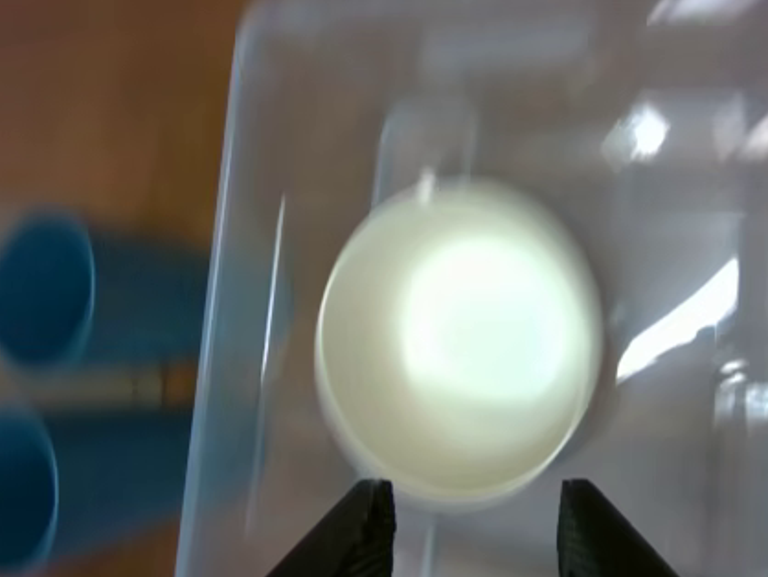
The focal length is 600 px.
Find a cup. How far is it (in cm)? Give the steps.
Position in the image: (68, 480)
Edges: (68, 557), (73, 410)
Size in pixels = √((73 − 68)² + (557 − 410)²) = 147 px
True size ≈ 8.0 cm
Depth = focal length × true size / size in pixels = 600 × 8.0 / 147 = 32.7 cm
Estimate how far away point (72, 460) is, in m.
0.319
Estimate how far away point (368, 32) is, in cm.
32.4
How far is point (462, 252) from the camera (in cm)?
36.9
